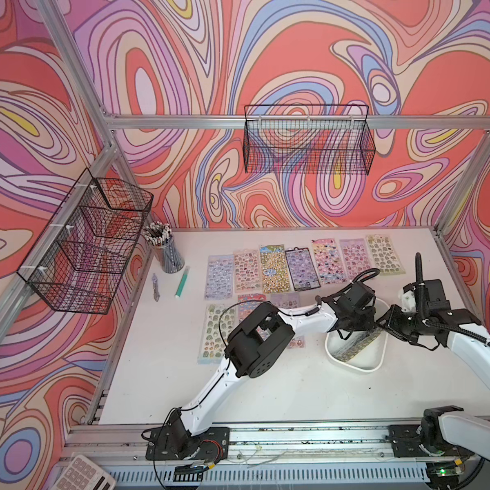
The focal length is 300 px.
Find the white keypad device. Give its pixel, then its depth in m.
(79, 473), 0.693 m
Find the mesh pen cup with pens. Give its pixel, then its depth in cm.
(159, 237), 95.6 cm
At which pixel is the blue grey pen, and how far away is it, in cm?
(154, 279), 105.4 cm
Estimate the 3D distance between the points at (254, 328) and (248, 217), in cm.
70.3
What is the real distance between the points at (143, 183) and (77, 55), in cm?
40.4
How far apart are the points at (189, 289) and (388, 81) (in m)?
0.903
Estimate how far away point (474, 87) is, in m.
0.861
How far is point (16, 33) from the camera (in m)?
0.628
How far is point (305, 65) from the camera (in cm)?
82.7
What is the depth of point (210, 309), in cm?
98.8
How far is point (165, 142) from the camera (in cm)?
97.6
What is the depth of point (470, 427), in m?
0.561
